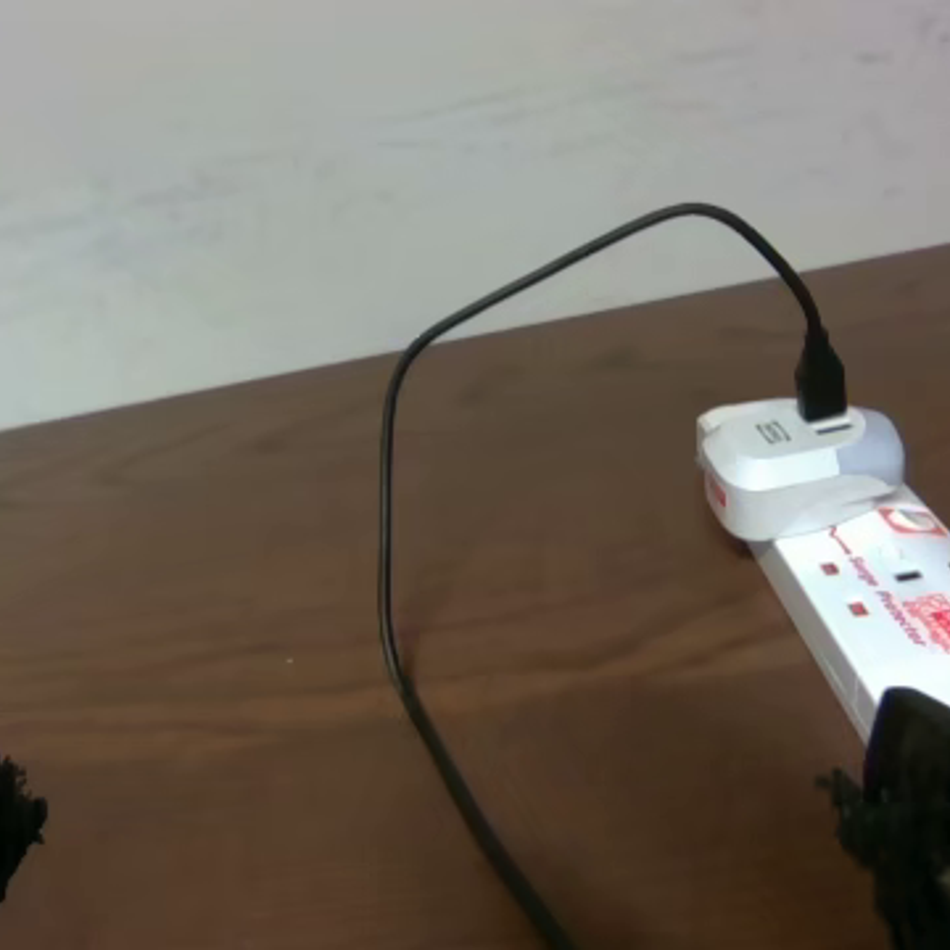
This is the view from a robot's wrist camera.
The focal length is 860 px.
Query: how far forward along the tool axis is the white adapter seen at x=798, y=473 relative to the finger tips
[mm]
Result: 216 millimeters.
Query: how much to nudge the hand left or right for the white adapter seen at x=798, y=473
[mm]
Result: Right: 142 millimeters.
Query: How far across, left or right, is the socket from the jaws, in mm?
Result: Right: 162 millimeters.
Query: would 200 millimeters of forward travel leave the gripper short of the socket
Result: No.
